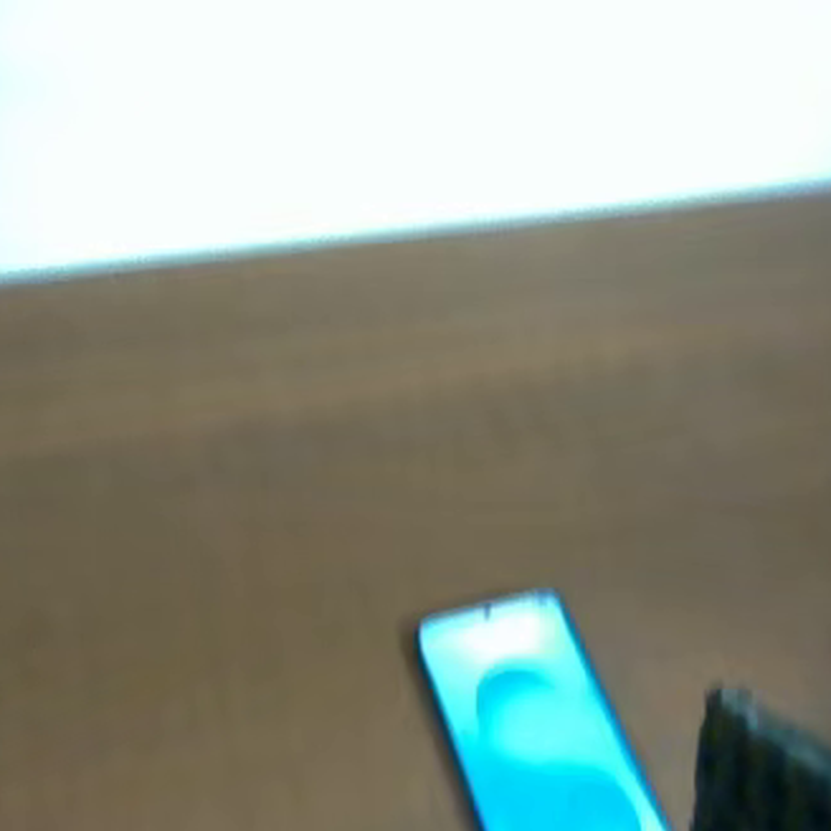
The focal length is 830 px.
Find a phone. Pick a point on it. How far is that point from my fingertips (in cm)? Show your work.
Where the fingertips would meet: pixel (305, 749), depth ≈ 9.5 cm
Phone: pixel (573, 824), depth ≈ 33.9 cm
Ahead = object depth - fingertip depth = 33.9 - 9.5 = 24.4 cm
Right of the fingertips ≈ 10.9 cm
Down from the fingertips ≈ 11.8 cm
Distance = √(ahead² + right² + down²) = √(24.4² + 10.9² + 11.8²) = 29.2 cm
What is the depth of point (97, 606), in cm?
40.3
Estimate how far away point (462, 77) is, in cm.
49.4
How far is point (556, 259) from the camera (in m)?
0.573
